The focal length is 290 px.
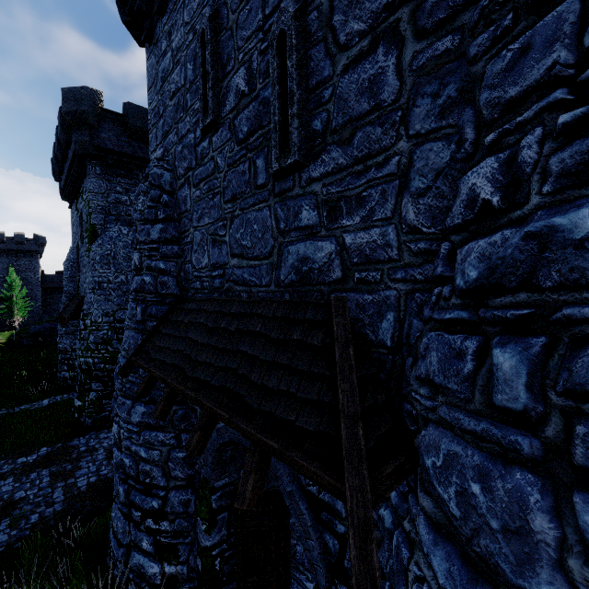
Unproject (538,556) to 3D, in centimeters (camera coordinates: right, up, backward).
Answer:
(119, -128, -144)

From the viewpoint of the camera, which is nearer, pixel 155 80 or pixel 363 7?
pixel 363 7

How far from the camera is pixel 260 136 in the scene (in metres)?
4.26

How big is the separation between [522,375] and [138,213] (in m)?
7.98

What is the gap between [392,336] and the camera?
2816mm

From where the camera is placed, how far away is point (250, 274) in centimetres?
458

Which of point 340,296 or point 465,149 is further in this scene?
point 340,296

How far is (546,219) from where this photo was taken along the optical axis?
5.23 feet

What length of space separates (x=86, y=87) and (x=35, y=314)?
53927mm

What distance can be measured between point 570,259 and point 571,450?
0.92 m

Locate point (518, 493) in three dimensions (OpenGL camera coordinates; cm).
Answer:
(117, -104, -154)

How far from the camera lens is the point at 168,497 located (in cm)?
634

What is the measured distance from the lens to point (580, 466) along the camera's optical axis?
136cm

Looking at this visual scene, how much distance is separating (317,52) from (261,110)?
3.68 ft

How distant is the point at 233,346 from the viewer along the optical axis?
3902 mm

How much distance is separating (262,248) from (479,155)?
285cm

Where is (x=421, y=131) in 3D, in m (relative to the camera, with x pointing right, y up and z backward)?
(1.10, 1.41, -2.54)

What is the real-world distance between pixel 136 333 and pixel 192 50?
6142mm

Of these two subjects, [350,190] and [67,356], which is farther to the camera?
[67,356]

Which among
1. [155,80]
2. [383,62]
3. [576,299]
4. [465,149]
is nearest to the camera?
[576,299]

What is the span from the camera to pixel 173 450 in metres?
6.45

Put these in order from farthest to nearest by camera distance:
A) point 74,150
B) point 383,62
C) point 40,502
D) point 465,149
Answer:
point 74,150
point 40,502
point 383,62
point 465,149

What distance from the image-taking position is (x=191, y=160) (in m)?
6.04
